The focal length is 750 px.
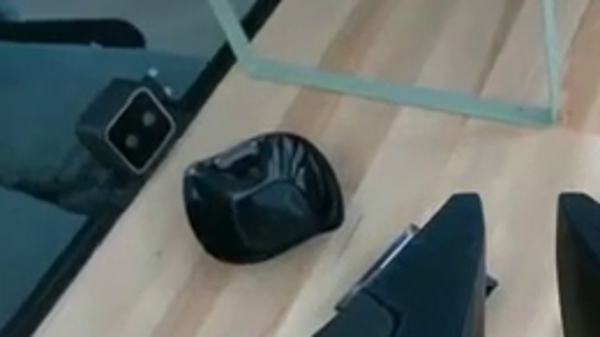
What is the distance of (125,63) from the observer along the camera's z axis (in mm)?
555

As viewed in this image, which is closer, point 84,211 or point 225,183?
point 225,183

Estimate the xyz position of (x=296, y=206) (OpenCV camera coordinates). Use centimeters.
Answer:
(0.0, 2.1, 43.8)

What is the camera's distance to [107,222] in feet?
1.67

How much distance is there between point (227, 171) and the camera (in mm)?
470

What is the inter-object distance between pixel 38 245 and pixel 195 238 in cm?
10.2

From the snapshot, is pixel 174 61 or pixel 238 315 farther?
pixel 174 61

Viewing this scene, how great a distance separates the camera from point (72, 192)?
53.2 cm

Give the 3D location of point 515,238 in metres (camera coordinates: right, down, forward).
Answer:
(0.120, 0.040, 0.407)

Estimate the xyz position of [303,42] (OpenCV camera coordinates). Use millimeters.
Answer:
(4, -92, 557)

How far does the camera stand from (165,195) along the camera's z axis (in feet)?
1.67

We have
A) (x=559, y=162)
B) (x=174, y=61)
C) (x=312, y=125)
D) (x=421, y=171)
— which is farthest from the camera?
(x=174, y=61)

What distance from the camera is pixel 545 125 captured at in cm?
44.5

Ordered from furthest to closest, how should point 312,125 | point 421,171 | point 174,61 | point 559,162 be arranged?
1. point 174,61
2. point 312,125
3. point 421,171
4. point 559,162

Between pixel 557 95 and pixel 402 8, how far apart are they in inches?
6.38

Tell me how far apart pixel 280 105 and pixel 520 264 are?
0.680 ft

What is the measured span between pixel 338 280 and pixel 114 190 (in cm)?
17.2

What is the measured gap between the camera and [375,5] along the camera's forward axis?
21.98 inches

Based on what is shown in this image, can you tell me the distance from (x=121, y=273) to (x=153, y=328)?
0.05 meters

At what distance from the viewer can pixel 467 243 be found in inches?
3.38

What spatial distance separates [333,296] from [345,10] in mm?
235

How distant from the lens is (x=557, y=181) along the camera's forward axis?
41.9 centimetres

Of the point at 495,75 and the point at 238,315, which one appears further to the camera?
the point at 495,75
